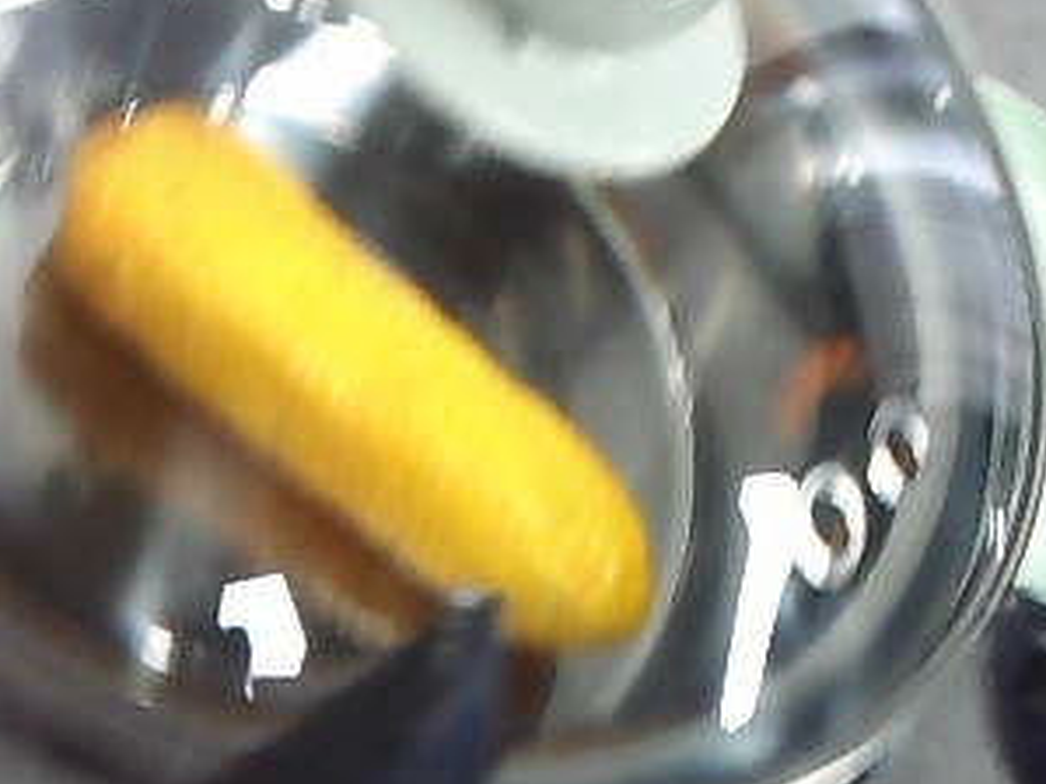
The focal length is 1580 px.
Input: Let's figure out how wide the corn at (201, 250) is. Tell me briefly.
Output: Width-wise, the corn at (201, 250) comes in at 4.2 centimetres.
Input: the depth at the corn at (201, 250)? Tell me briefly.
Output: The range from the camera to the corn at (201, 250) is 28.7 centimetres.
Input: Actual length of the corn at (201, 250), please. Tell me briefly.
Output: The longest measurement of the corn at (201, 250) is around 13.5 centimetres.
